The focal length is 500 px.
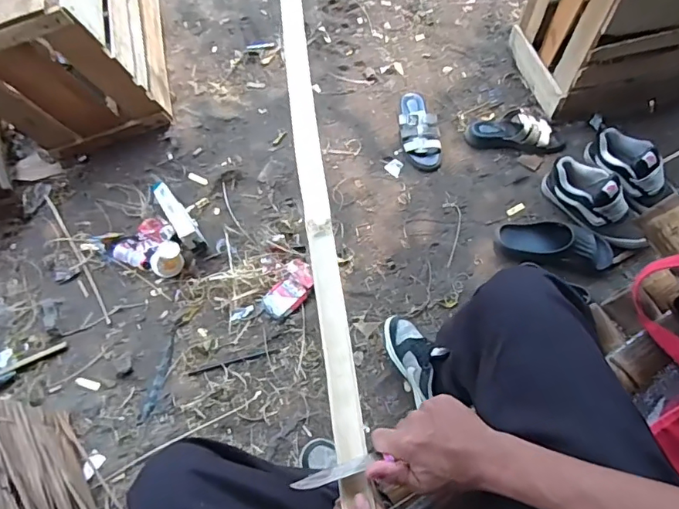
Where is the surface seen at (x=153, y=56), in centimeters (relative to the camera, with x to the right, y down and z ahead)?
(-48.8, -52.3, 135.9)

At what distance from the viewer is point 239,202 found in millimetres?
1278

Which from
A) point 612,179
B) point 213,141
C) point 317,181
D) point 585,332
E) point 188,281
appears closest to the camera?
point 585,332

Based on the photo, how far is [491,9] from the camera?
1.488 m

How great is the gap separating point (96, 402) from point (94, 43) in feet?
2.480

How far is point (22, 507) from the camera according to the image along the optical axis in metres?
0.824

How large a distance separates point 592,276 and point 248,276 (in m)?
0.781

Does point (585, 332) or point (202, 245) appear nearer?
point (585, 332)

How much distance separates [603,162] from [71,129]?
1336mm

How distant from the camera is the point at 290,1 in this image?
2.599ft

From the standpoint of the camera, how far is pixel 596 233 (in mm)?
1119

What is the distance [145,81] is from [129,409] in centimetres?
77.5

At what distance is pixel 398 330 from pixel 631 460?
0.620 meters

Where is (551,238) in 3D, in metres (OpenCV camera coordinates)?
(0.472, -0.036, 1.083)

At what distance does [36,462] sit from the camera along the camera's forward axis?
0.896 meters

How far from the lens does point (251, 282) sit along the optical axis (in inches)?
45.55

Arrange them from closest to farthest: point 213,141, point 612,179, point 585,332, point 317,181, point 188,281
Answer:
point 585,332 < point 317,181 < point 612,179 < point 188,281 < point 213,141

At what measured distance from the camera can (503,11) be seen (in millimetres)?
1478

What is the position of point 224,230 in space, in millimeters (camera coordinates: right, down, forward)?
(-277, -59, 1248)

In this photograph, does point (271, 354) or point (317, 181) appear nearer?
point (317, 181)

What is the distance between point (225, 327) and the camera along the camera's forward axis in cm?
114.3

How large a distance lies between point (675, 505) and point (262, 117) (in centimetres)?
124.8

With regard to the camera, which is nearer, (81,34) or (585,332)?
(585,332)
